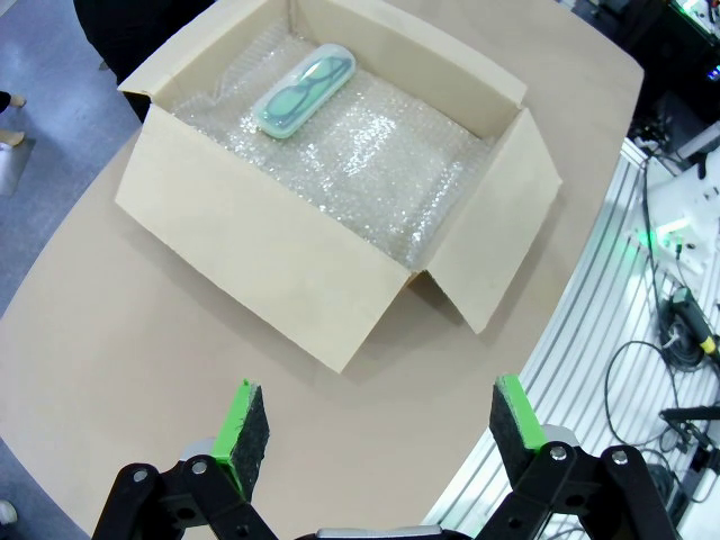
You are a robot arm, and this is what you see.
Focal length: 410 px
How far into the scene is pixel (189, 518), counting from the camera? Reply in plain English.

Seen from the camera, pixel (189, 518) lies at a depth of 9.5 centimetres.

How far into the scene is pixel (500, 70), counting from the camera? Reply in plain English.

Seen from the camera, pixel (500, 70) lies at a depth of 45.2 centimetres.

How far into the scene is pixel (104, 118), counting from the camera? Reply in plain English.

Seen from the camera, pixel (104, 118) lies at a depth of 141.2 centimetres.

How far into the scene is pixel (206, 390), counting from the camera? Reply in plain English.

Seen from the camera, pixel (206, 390) lies at a depth of 42.3 centimetres.

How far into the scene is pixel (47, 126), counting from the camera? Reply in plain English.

Seen from the camera, pixel (47, 126) lies at a depth of 138.7 centimetres.

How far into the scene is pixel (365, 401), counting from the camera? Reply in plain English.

Seen from the camera, pixel (365, 401) lies at a depth of 43.9 centimetres.

